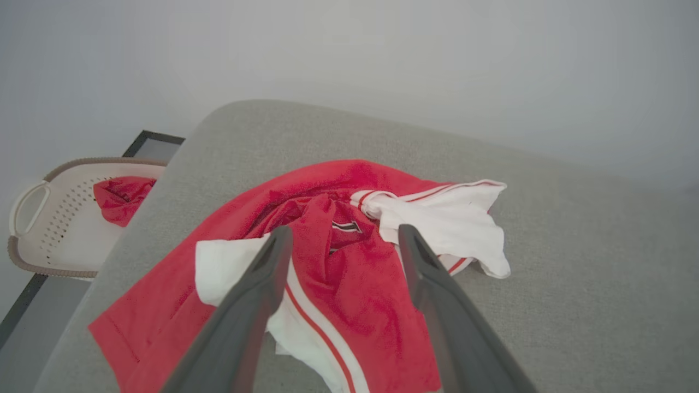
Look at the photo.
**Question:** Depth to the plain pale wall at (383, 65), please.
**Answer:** About 45.3 cm

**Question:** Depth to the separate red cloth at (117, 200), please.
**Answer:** About 52.5 cm

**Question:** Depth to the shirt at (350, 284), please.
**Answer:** About 20.2 cm

